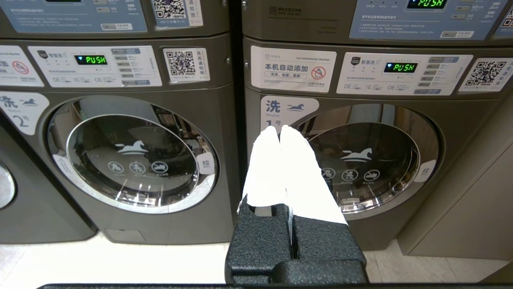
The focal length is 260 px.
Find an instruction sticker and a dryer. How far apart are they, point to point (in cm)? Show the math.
Instruction sticker: at (287, 69), depth ≈ 62.2 cm
Dryer: at (43, 218), depth ≈ 112.0 cm
Offset across the image ≈ 111.6 cm
Depth offset = 112.0 − 62.2 = 49.8 cm
Distance = √(offset across the image² + depth offset²) = √(111.6² + 49.8²) = 122.2 cm
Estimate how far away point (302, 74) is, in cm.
62.6
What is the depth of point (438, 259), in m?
1.264
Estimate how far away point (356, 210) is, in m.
0.990
